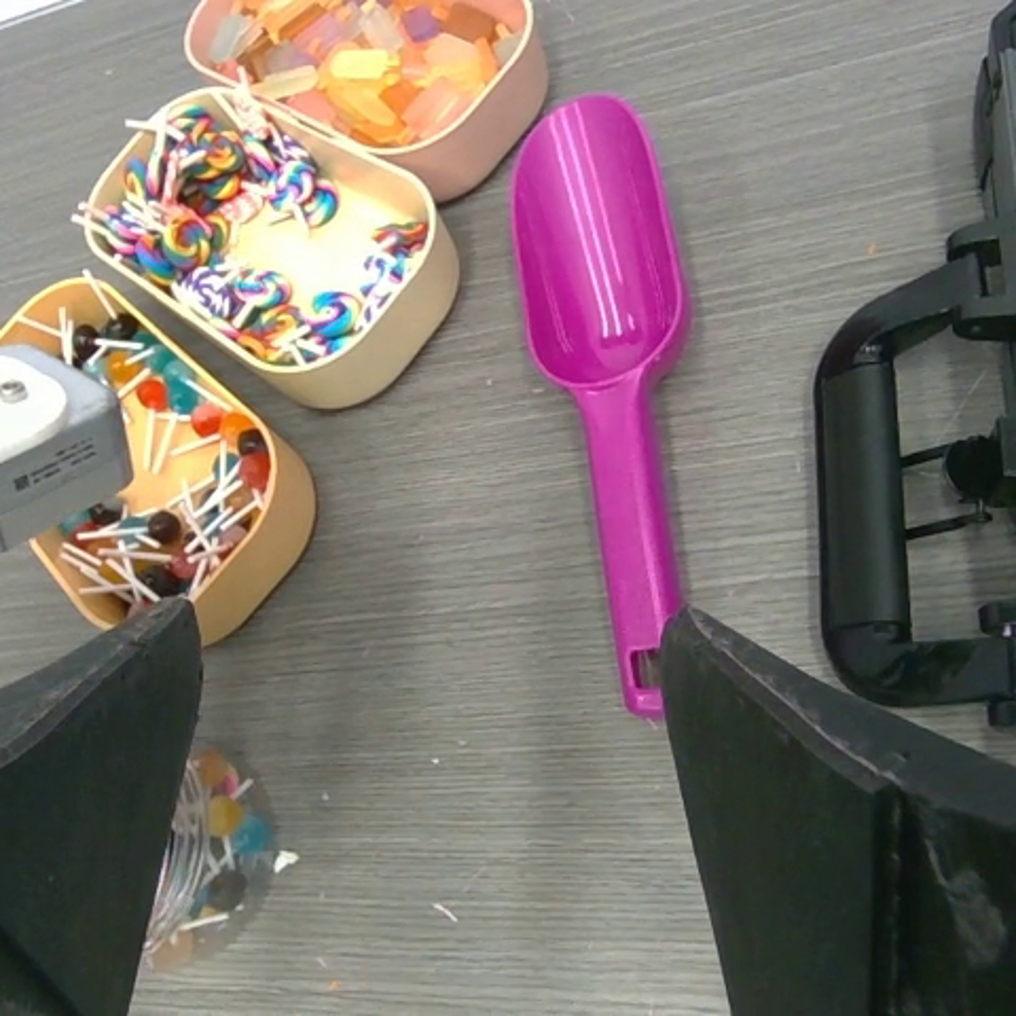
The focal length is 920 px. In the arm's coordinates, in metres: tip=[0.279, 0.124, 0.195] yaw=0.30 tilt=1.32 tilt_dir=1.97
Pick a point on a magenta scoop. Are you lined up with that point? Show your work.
Magenta scoop: at (604, 286)
Where the gripper would land, going straight down: (628, 784)
Offset right in the image ≈ 0.013 m, ignoring height (the point only appears left of the landing spot because of the viewpoint)
Offset up in the image ≈ 0.174 m
Image right, in the arm's axes = (cos(yaw), sin(yaw)) = (cos(0.30), sin(0.30)) = (0.955, 0.296)
Image up, in the arm's axes = (-sin(yaw), cos(yaw)) = (-0.296, 0.955)
Move = offset right × image right + offset up × image up = 0.013 × (0.955, 0.296) + 0.174 × (-0.296, 0.955) = (-0.039, 0.170) m
Target = tip + move = (0.279, 0.124) + (-0.039, 0.170) = (0.240, 0.294) m
Distance to move = √((-0.039)² + 0.170²) = 0.174 m
Lined up (within 0.02 m)? 0.174 ≥ 0.02, so no
